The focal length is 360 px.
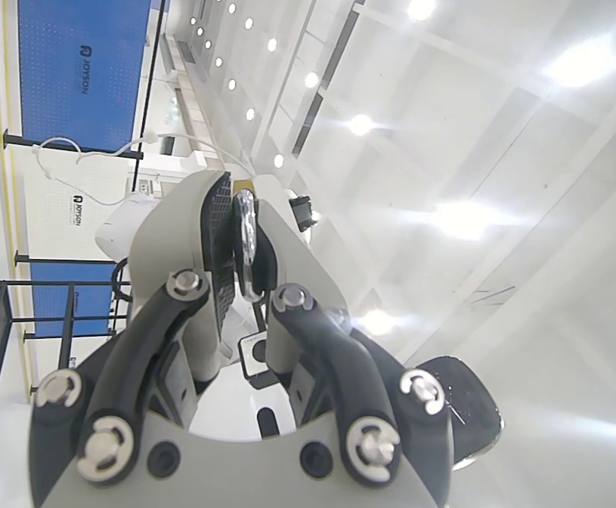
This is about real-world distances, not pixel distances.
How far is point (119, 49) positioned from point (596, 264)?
6285mm

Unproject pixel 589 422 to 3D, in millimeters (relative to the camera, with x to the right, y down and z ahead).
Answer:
(3609, 2165, 5245)

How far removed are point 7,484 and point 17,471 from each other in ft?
0.049

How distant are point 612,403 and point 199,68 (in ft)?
40.321

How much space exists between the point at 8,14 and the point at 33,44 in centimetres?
25.8

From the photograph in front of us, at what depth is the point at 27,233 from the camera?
3.697 m

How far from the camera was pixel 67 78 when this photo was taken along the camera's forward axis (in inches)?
102.06

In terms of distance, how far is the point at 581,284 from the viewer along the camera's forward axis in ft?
17.914

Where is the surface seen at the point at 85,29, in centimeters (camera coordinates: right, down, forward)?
(-171.4, -174.4, 237.1)

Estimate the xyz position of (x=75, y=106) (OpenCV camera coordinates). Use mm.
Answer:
(-2052, -1301, 2784)

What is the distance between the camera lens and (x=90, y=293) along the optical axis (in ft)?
14.818

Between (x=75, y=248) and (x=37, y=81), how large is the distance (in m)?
2.119

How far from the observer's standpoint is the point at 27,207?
3470mm

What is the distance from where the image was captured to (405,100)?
740.8cm

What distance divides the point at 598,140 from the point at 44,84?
6.749 meters

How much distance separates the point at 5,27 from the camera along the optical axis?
85.13 inches

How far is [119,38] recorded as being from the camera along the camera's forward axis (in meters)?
2.508

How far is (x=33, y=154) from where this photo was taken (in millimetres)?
3055
